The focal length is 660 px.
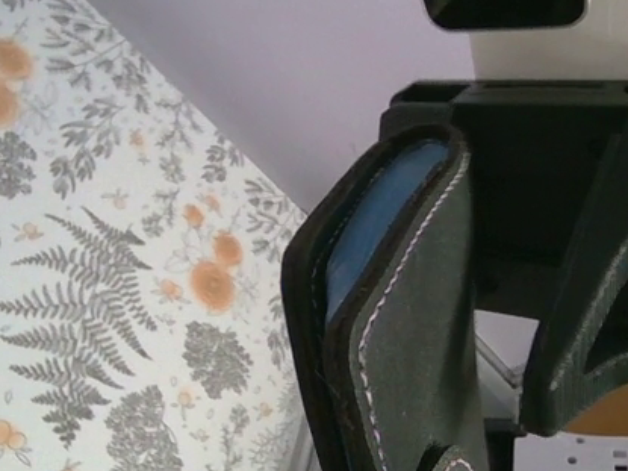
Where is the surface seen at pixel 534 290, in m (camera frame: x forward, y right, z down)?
(0.185, 0.064, 0.016)

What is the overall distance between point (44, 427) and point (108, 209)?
0.518 ft

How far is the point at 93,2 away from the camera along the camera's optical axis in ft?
1.81

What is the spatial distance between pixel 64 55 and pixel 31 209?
0.14m

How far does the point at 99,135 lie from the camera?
0.49 m

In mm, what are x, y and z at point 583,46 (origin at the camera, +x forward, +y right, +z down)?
(162, 68, -48)

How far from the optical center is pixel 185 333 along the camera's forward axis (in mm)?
469

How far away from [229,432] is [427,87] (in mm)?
334

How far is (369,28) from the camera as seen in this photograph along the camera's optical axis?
571 mm

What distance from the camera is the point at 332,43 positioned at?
586 millimetres

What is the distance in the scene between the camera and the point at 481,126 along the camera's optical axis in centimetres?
16.6

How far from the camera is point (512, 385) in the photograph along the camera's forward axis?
0.75 m

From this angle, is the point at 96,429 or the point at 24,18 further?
the point at 24,18

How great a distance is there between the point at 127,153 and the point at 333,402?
17.72 inches

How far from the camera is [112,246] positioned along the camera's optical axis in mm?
454

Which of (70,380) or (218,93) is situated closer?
(70,380)

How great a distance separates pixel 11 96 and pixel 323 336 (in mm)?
427

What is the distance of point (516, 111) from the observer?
160 millimetres

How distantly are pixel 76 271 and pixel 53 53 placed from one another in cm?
16.9

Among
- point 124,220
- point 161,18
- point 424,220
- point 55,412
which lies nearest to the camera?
point 424,220

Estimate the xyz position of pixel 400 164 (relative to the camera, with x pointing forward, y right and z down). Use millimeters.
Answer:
(107, 14, -11)

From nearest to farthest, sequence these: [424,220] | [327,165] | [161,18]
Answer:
[424,220] → [161,18] → [327,165]

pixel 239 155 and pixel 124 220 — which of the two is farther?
pixel 239 155
